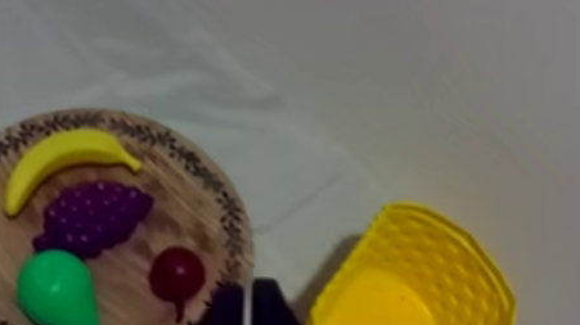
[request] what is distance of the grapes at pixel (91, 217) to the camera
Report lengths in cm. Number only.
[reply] 40.2
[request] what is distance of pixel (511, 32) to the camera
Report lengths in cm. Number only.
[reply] 48.1
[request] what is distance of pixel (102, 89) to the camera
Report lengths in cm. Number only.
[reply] 55.9
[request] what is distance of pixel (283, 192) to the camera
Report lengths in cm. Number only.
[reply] 56.4
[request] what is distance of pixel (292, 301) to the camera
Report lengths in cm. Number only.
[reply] 48.2
